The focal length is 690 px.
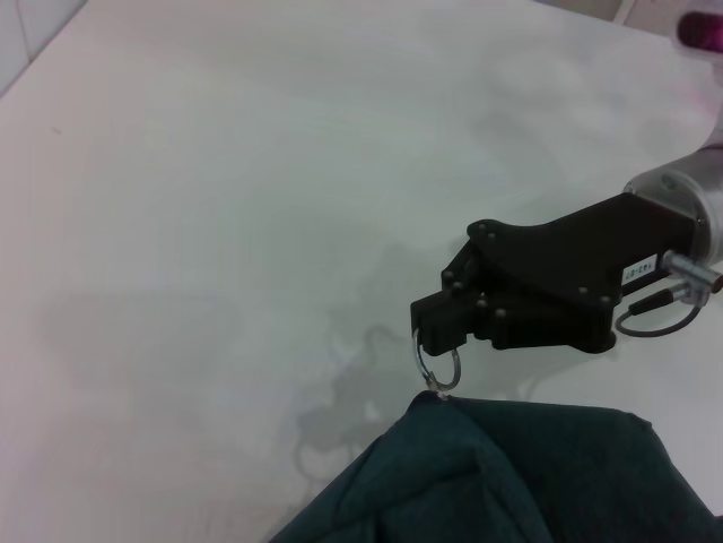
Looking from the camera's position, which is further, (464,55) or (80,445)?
(464,55)

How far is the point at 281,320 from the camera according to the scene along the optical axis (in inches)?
15.79

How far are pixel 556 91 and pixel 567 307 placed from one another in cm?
36.4

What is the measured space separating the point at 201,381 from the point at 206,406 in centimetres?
1.5

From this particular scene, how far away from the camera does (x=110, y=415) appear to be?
349 mm

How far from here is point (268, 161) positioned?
0.478 metres

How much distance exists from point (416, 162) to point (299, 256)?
0.128m

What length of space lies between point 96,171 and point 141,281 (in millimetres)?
92

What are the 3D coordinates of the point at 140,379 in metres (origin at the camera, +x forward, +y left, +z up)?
(0.363, 0.112, -0.055)

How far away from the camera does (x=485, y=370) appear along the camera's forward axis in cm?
40.4

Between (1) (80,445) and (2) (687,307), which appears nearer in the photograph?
(1) (80,445)

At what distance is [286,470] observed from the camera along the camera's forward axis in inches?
13.70

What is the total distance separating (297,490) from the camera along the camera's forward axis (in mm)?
343

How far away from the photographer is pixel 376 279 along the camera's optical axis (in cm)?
43.1

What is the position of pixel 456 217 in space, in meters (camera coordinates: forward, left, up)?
(0.477, -0.071, 0.039)

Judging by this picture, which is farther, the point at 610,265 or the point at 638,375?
the point at 638,375

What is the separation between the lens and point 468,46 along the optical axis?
602 mm
